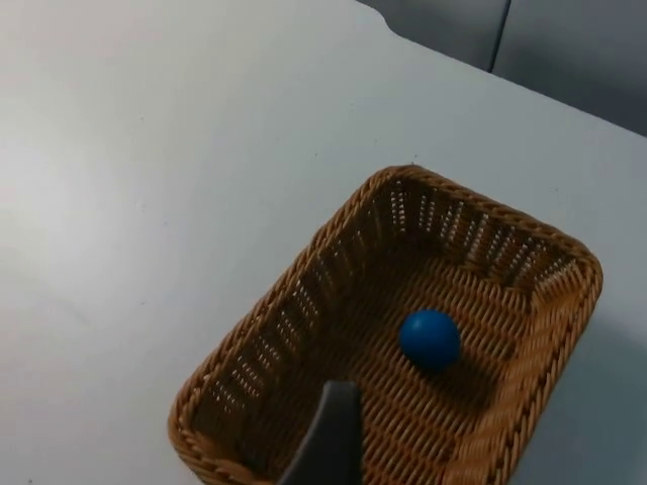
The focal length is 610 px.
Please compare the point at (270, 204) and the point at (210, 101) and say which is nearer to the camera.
the point at (270, 204)
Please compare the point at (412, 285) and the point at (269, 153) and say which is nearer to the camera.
the point at (412, 285)
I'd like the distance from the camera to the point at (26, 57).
731 mm
